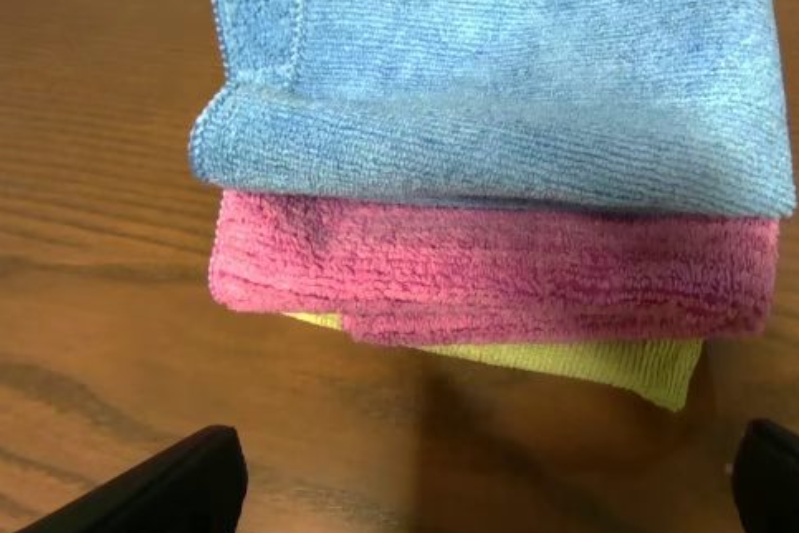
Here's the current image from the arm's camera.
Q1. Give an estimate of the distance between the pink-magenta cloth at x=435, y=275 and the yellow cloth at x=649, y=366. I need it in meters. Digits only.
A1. 0.071

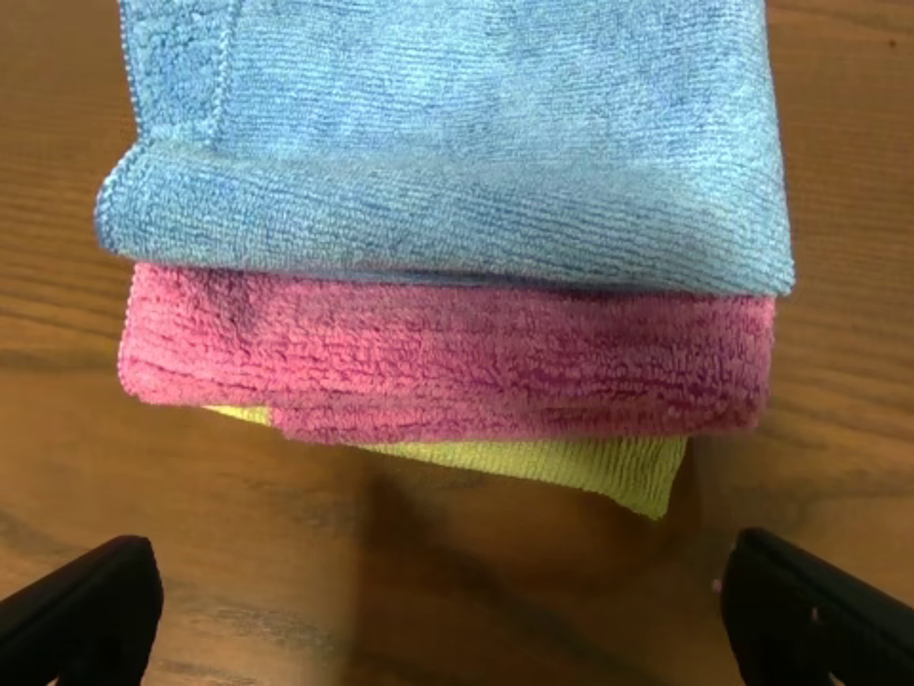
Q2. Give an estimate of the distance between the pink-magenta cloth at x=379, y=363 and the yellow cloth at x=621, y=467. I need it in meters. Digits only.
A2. 0.070

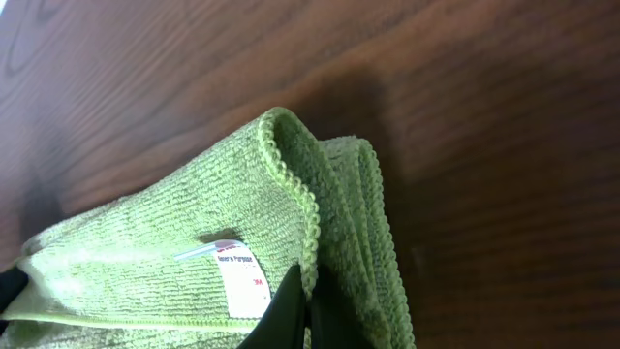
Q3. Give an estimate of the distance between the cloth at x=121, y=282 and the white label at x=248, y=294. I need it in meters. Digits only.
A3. 0.095

